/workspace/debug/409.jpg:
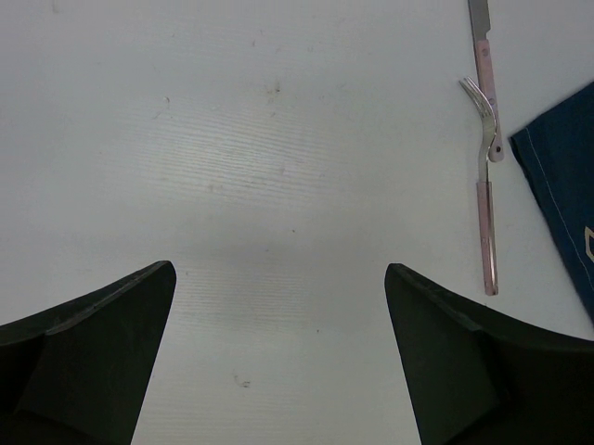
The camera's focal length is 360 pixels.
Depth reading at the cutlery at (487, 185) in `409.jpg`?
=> about 35.5 centimetres
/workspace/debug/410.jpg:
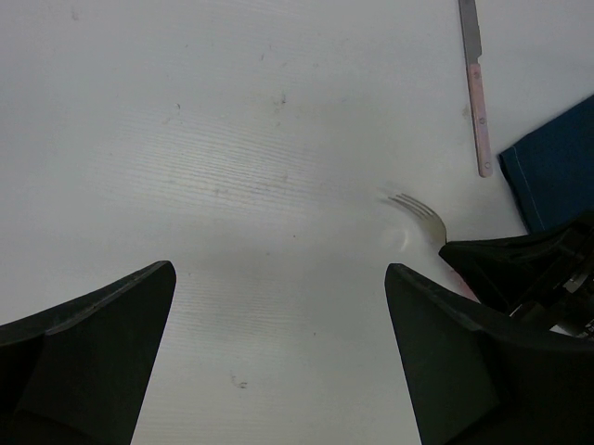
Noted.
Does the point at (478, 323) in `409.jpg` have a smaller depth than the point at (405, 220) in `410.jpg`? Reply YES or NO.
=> YES
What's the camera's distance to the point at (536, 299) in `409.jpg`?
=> about 37.5 centimetres
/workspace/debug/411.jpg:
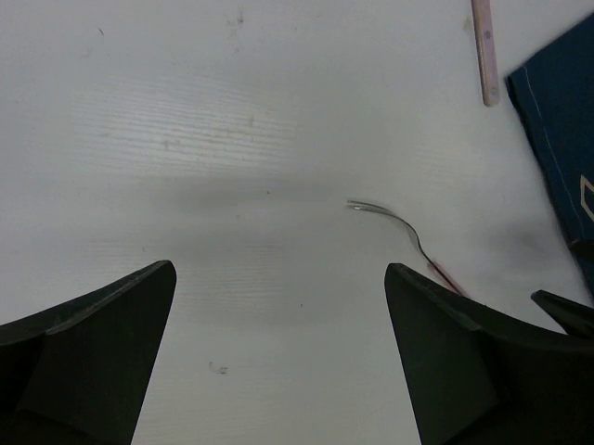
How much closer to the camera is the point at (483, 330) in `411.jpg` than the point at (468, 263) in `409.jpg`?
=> 28.3 centimetres
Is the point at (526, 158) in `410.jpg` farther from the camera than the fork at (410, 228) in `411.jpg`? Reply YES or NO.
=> YES
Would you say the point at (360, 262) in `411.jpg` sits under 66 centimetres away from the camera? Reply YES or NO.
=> YES
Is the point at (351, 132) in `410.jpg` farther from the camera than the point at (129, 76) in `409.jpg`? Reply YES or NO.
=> YES
